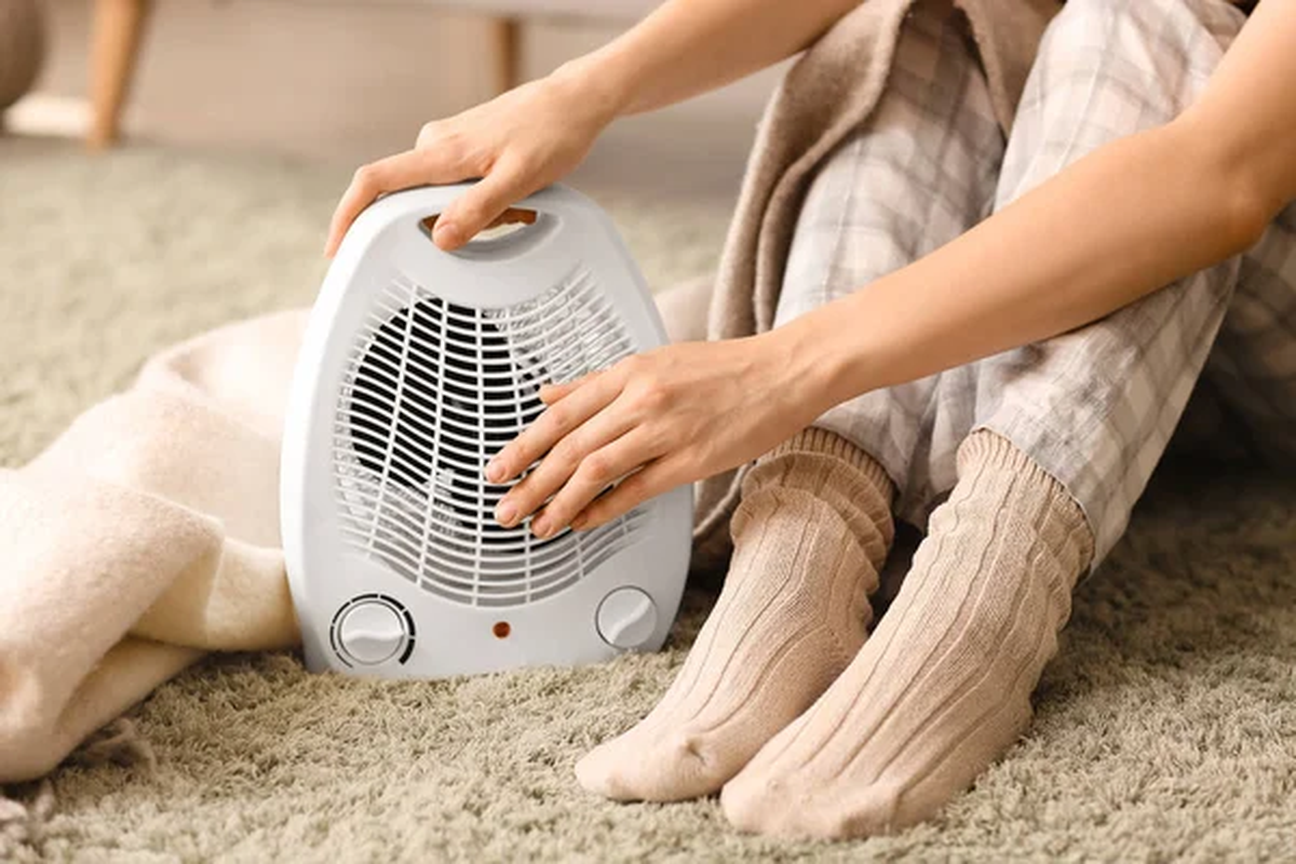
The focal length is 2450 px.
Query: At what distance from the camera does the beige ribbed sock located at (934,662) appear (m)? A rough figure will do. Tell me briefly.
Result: Close to 1.2 m.
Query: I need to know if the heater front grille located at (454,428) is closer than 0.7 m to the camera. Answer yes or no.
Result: No
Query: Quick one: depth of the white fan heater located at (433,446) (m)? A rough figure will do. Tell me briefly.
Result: It's 1.3 m away.
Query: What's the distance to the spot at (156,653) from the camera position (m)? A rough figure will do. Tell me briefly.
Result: 1.3 m from the camera.
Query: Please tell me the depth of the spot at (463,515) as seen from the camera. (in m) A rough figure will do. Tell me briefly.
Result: About 1.3 m from the camera.
